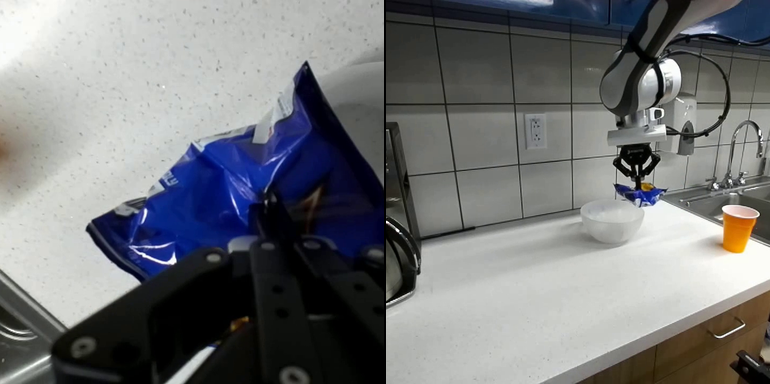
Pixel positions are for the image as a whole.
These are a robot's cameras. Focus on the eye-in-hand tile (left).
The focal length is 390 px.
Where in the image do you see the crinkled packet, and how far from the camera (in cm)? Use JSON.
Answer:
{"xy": [204, 198], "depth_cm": 16.8}

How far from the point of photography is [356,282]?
0.10 metres

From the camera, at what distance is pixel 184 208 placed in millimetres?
168

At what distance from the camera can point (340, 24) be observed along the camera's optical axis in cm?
28.7

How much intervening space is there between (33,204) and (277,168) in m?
0.31

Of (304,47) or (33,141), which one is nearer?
(304,47)

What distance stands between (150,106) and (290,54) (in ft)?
0.40

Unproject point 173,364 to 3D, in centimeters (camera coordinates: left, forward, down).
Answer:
(0.5, 10.7, 4.7)

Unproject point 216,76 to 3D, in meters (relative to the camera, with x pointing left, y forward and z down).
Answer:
(-0.020, 0.317, -0.094)

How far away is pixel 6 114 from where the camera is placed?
14.17 inches

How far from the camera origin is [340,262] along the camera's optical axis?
0.12 meters

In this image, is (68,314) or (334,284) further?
(68,314)

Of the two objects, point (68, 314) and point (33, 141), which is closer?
point (33, 141)

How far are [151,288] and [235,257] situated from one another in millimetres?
36

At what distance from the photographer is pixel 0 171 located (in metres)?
0.39

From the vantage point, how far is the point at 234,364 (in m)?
0.08

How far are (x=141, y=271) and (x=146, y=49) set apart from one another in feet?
0.68

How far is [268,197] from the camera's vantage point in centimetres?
15.4
